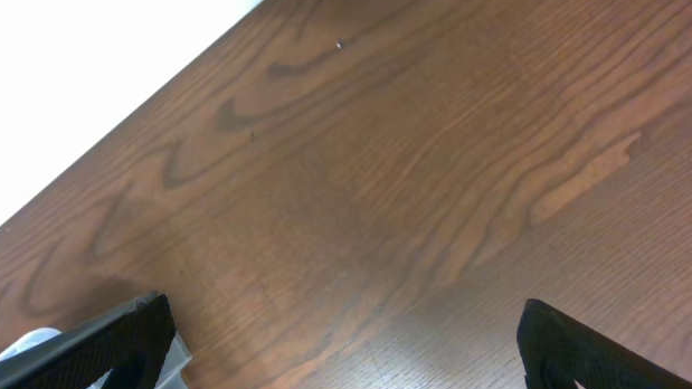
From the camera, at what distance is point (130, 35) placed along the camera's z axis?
35.9 cm

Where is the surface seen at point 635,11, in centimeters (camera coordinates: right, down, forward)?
(26.0, -16.4, 32.7)

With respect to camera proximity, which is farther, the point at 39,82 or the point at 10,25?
the point at 39,82

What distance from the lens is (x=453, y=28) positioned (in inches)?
13.93

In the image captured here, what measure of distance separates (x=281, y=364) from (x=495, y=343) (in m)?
0.212

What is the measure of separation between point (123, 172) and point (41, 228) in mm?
132

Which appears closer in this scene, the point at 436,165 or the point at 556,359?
the point at 556,359

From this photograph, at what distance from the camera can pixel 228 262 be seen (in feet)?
1.267

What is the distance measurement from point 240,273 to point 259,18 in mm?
275

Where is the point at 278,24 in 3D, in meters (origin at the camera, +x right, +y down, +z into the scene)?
(-0.072, -0.183, 0.386)

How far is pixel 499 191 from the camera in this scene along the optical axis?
13.45 inches

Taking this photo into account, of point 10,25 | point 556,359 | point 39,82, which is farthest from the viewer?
point 39,82

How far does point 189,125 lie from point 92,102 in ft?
0.354

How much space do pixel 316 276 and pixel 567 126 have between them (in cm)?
27.7

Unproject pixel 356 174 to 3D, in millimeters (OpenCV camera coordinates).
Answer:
(10, -20, 366)

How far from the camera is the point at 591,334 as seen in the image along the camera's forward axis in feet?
0.234

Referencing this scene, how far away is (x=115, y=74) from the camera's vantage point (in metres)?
0.378

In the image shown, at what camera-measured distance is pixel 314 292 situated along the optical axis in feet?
1.210

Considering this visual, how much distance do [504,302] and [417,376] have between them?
0.109 meters

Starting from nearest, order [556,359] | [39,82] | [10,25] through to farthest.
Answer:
[556,359] → [10,25] → [39,82]

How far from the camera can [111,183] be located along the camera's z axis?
415 millimetres

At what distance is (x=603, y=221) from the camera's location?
0.326 m
